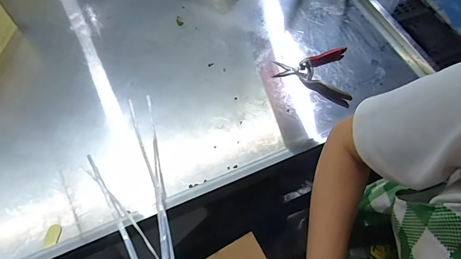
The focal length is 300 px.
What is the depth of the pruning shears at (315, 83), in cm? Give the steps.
Edge pixels: (272, 61), (348, 107)
True span across the view ≈ 19.0 cm
Apparent span = sqrt((348 - 272)^2 + (107 - 61)^2) = 89 px
Distance = focal length * true span / apparent span = 300 * 19.0 / 89 = 64.0 cm
